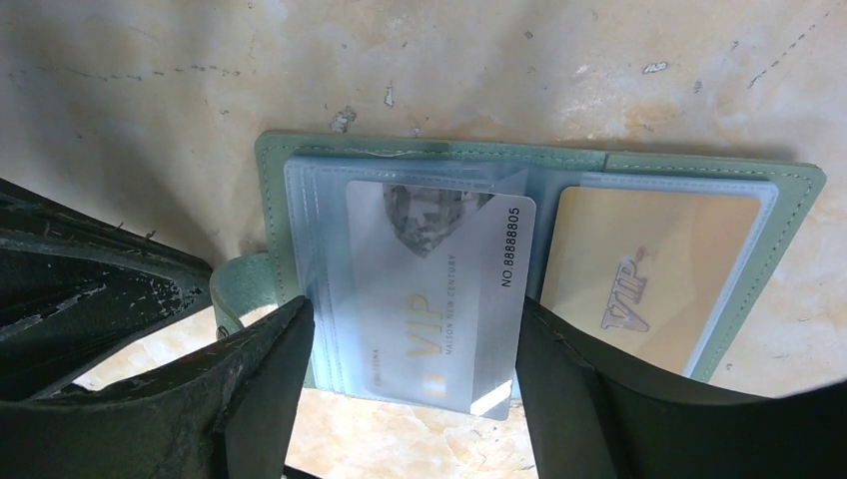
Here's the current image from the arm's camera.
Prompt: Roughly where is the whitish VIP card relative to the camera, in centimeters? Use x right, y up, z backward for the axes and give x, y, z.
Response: [0.5, 0.1, -12.7]

